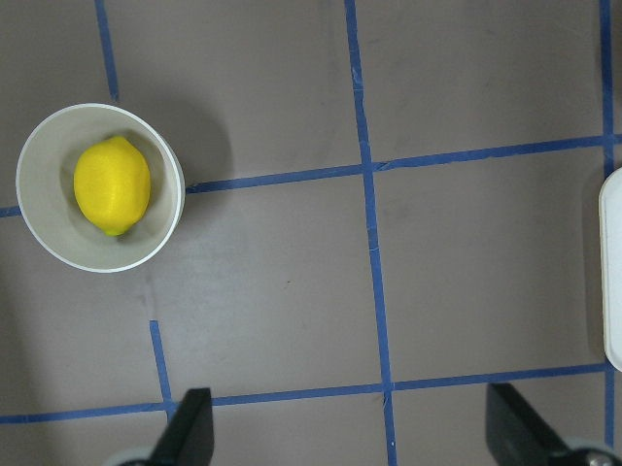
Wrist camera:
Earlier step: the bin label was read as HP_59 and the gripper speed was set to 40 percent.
### Estimate how far from the lens the bowl @ x=97, y=262 is. Reply in plain English.
Looks like 424 mm.

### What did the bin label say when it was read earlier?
The bin label was read as HP_59.

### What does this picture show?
It shows a grey surface divided by a grid of blue lines, seen from above, with a yellow fruit in a white bowl at the left, part of a white object at the right edge, and dark gripper tips at the bottom.

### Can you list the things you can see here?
I can see a white bowl, a yellow lemon-like fruit, blue lines on a grey surface, part of a white object at the right edge, and two dark gripper tips.

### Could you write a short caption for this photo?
A yellow lemon-like fruit sits in a white bowl on a grey surface marked with blue lines.

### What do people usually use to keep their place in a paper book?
A bookmark

### The bowl @ x=97, y=262 to point x=327, y=41, how far? Reply in plain English.
Roughly 304 mm.

### Could you estimate how far point x=328, y=396 is from the camera? Reply in plain English.
Depth: 499 mm.

